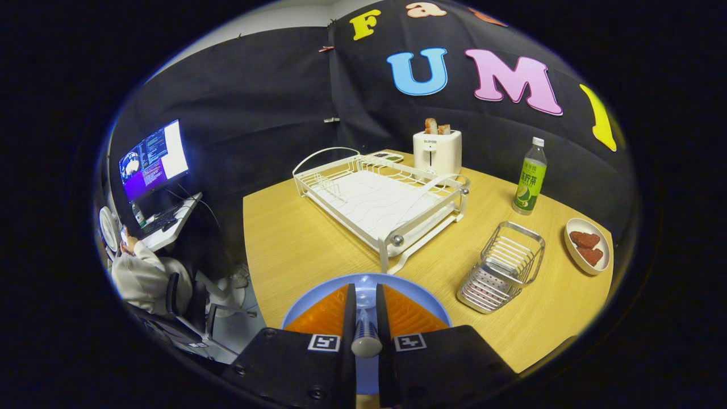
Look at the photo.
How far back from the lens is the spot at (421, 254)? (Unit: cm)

Somewhere near 30.3cm.

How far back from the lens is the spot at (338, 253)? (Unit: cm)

Somewhere near 32.6cm.

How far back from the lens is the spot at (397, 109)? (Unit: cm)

Somewhere near 77.9cm.

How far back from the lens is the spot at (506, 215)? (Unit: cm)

Somewhere near 36.1cm.

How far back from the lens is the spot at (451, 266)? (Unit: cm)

Somewhere near 26.7cm.

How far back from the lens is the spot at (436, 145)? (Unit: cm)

Somewhere near 43.7cm.

